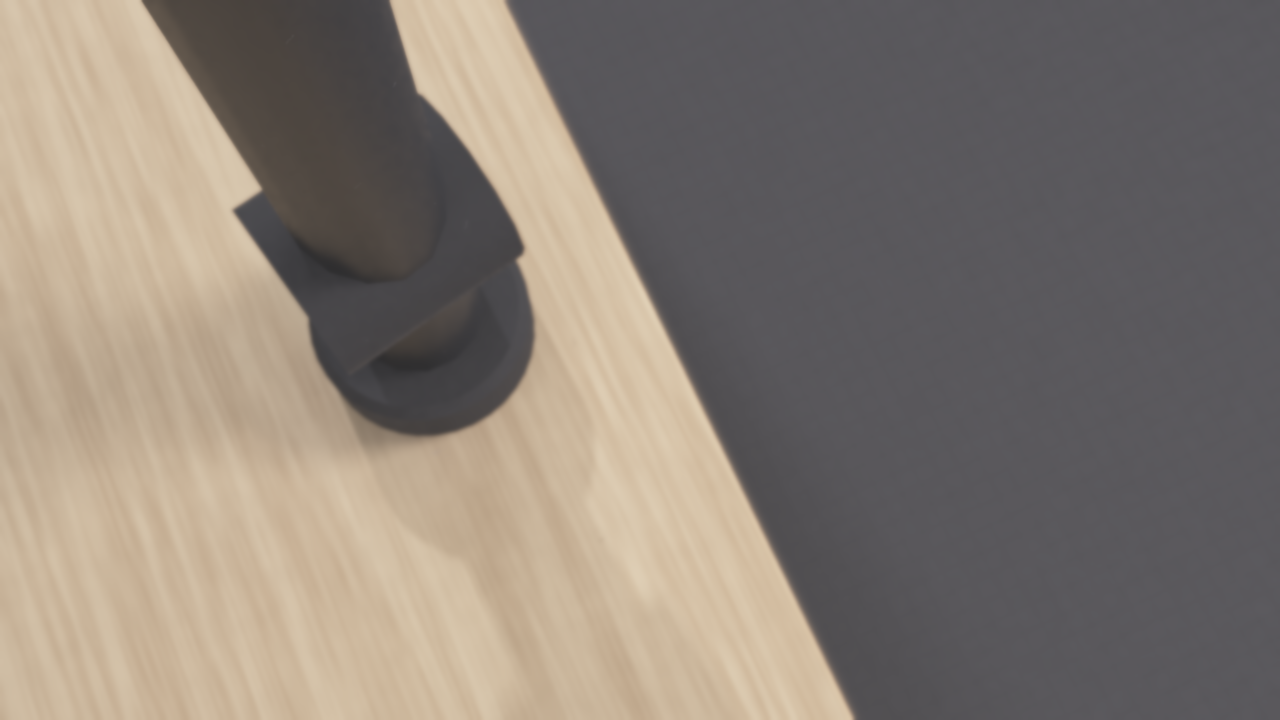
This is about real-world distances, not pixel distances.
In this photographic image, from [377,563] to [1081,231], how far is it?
3.605ft

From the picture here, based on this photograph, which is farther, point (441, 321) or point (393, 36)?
point (441, 321)

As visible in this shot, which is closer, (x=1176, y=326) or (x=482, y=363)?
(x=482, y=363)

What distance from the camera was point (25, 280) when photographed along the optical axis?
0.616m

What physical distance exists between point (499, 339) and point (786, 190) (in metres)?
0.991

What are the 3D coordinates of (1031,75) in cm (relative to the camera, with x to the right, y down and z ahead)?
(40.8, -29.6, 156.0)

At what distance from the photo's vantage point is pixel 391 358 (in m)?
0.551

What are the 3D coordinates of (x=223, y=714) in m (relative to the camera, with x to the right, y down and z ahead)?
(-0.158, 0.134, 0.567)

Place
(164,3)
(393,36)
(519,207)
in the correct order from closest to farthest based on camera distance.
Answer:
1. (164,3)
2. (393,36)
3. (519,207)

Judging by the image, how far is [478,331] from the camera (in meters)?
0.572

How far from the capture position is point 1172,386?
1467 millimetres

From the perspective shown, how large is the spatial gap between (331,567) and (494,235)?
0.573 ft

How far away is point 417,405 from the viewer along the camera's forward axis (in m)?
0.564

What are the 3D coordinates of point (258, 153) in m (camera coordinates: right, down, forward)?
(-0.094, -0.051, 0.368)

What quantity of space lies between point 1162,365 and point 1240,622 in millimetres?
255

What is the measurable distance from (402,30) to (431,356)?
0.560 ft

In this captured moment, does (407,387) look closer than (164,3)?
No

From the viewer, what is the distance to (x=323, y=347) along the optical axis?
0.571 m

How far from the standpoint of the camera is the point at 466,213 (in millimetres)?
471

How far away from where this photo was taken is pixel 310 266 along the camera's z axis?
460 mm

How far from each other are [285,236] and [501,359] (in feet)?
0.416

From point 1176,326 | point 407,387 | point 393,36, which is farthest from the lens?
point 1176,326

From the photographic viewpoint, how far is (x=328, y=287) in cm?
46.2
